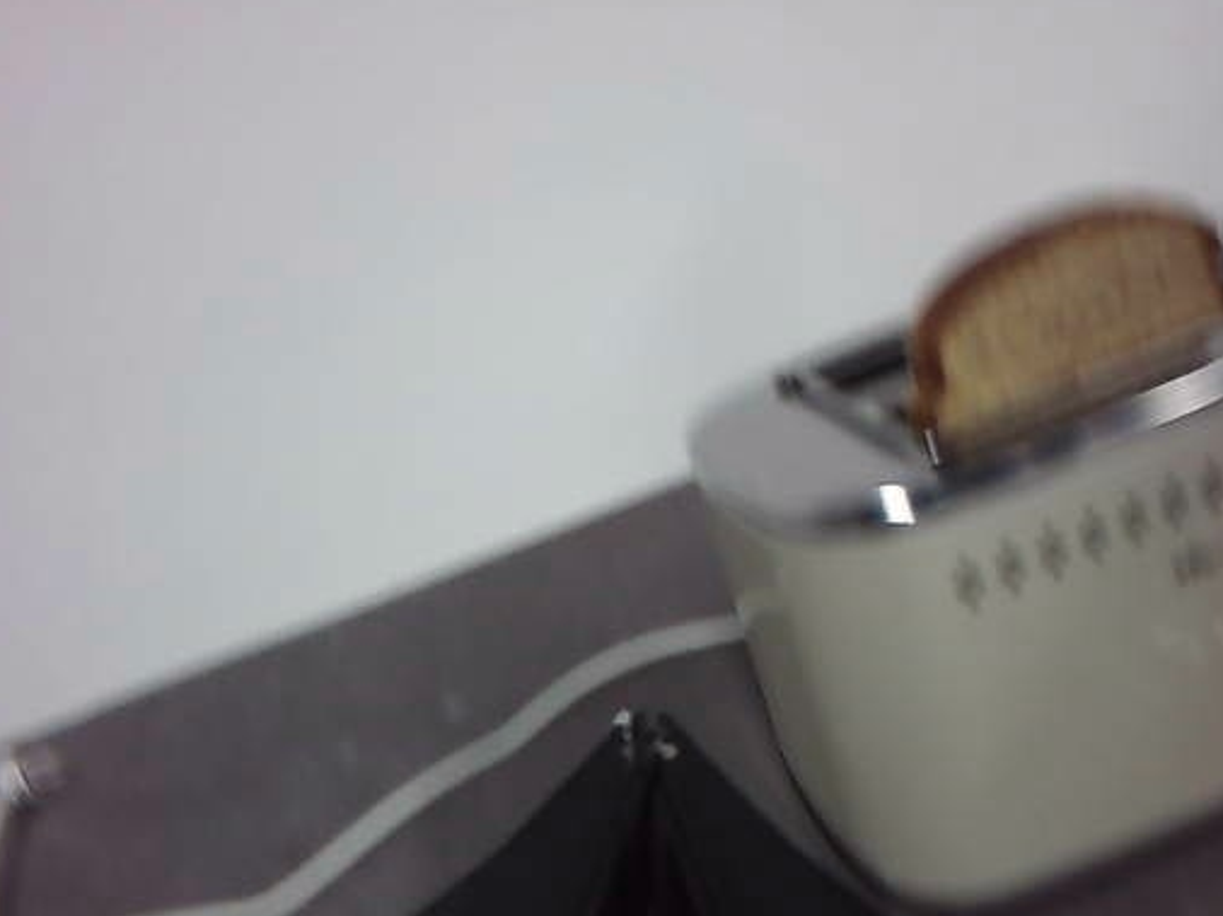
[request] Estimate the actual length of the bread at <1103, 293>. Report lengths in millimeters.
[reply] 105 millimeters
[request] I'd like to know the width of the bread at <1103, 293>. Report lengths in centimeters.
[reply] 5.3 centimeters
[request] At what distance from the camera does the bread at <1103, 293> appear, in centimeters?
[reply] 32.8 centimeters
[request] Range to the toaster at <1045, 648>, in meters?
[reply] 0.333 meters
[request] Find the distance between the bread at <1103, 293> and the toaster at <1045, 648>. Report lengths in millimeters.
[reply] 108 millimeters
